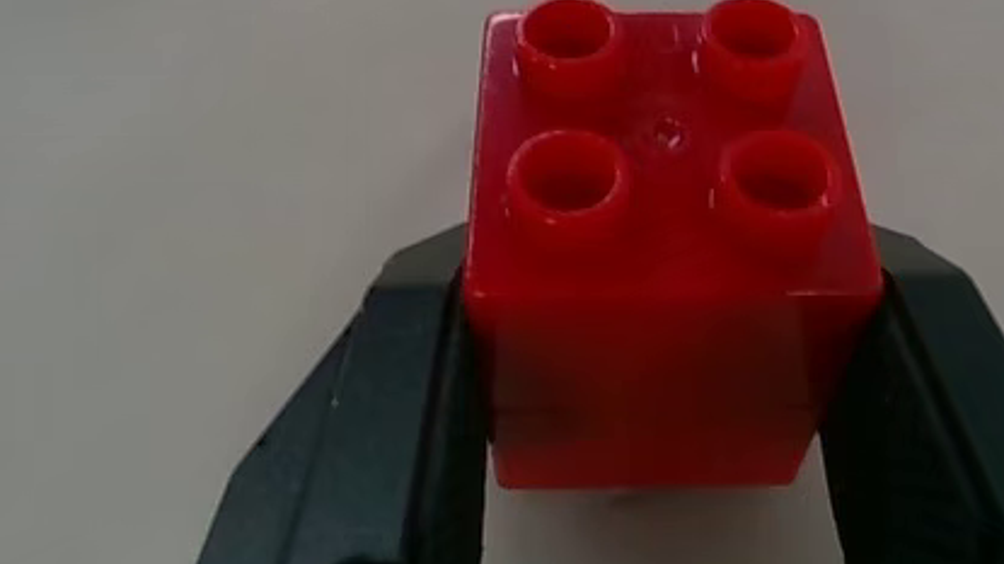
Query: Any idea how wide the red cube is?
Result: 0.031 m
